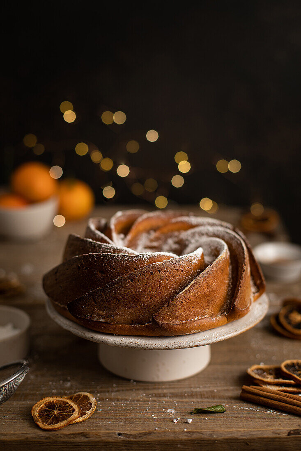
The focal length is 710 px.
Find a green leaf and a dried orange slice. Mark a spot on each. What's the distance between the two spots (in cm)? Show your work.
Green leaf: pixel (209, 409), depth ≈ 72.0 cm
Dried orange slice: pixel (268, 374), depth ≈ 77.8 cm
Offset in the image plane ≈ 7.4 cm
Depth offset = 77.8 − 72.0 = 5.8 cm
Straight-line distance = √(offset in the image plane² + depth offset²) = √(7.4² + 5.8²) = 9.4 cm
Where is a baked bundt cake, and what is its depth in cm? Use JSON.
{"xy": [155, 274], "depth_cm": 71.8}
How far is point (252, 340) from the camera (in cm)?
86.1
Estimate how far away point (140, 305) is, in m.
0.715
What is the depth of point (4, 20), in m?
1.165
